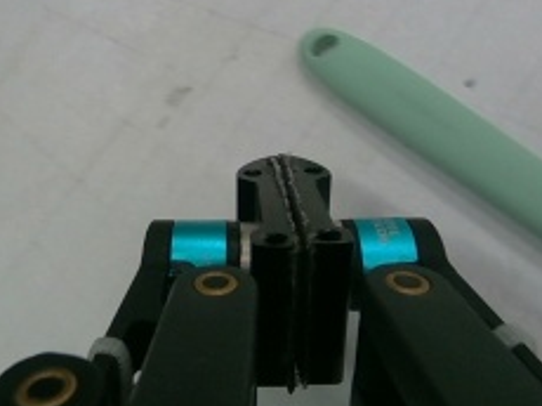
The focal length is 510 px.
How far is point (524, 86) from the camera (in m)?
0.113
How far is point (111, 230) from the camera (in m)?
0.149
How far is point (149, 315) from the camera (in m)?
0.072
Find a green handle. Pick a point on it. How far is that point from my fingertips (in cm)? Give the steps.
Where the fingertips would meet: pixel (267, 210), depth ≈ 11.2 cm
Green handle: pixel (500, 173), depth ≈ 10.1 cm
Forward = object depth − fingertip depth = 10.1 − 11.2 = -1.1 cm
Right of the fingertips ≈ 4.6 cm
Down from the fingertips ≈ -0.8 cm
Straight-line distance = √(forward² + right² + down²) = √((-1.1)² + 4.6² + (-0.8)²) = 4.8 cm
